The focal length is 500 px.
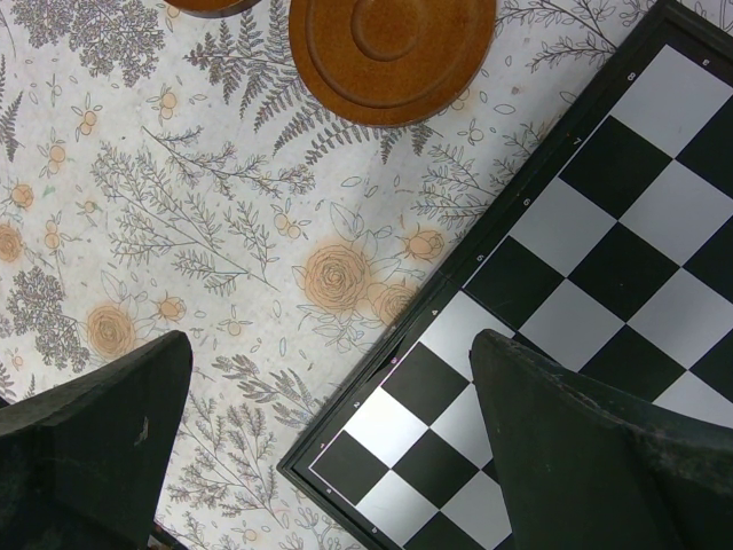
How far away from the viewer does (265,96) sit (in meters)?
0.29

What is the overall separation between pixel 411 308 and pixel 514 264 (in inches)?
2.26

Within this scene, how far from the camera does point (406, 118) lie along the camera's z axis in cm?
26.6

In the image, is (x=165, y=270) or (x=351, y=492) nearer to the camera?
(x=351, y=492)

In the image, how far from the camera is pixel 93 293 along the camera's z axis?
0.34 m

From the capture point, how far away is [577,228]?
24.8 centimetres

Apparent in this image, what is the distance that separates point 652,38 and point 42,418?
27.0 centimetres

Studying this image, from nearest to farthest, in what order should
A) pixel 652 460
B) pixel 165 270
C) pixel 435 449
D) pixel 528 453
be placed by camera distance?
pixel 652 460
pixel 528 453
pixel 435 449
pixel 165 270

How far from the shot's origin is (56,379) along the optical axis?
1.160 feet

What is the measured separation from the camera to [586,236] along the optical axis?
247 mm

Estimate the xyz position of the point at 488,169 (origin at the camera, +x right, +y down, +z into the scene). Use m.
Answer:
(0.065, -0.057, 0.272)

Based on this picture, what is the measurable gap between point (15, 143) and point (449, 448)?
0.35 m

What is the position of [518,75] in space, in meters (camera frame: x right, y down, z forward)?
(0.078, -0.104, 0.262)

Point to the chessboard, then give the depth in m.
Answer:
[668, 252], 0.241 m

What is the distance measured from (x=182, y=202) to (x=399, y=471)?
21.2 cm

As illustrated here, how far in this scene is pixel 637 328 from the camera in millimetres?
248

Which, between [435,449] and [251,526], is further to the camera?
[251,526]

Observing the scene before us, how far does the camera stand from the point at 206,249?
1.026 feet
